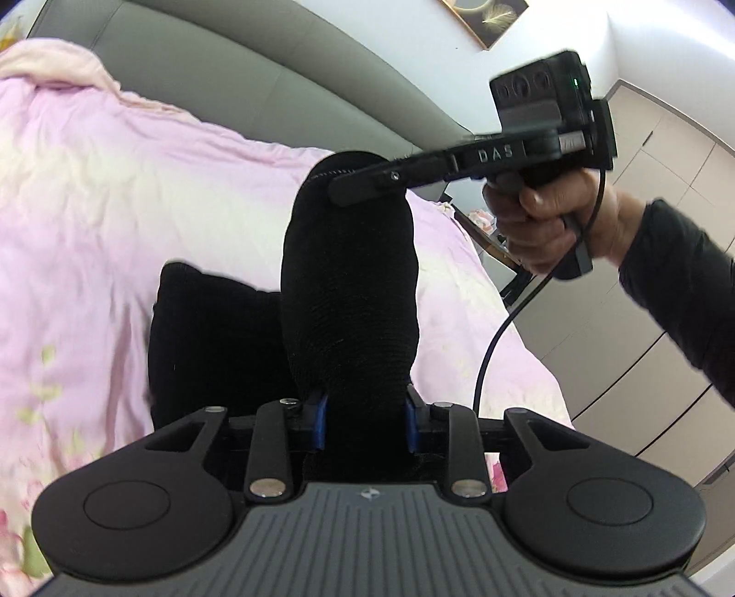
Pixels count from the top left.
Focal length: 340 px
Locate the pink quilt with one point. Not visible? Then just say "missing".
(115, 207)
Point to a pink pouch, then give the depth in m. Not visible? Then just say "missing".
missing
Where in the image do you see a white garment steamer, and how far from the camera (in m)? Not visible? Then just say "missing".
missing
